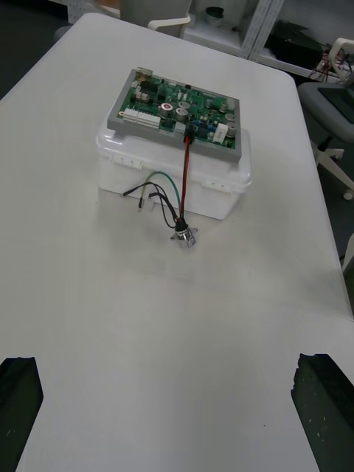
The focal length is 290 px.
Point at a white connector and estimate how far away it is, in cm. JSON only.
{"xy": [141, 119], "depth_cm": 40.4}
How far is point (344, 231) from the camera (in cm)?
156.1
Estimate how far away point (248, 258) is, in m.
0.50
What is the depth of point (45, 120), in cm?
58.1
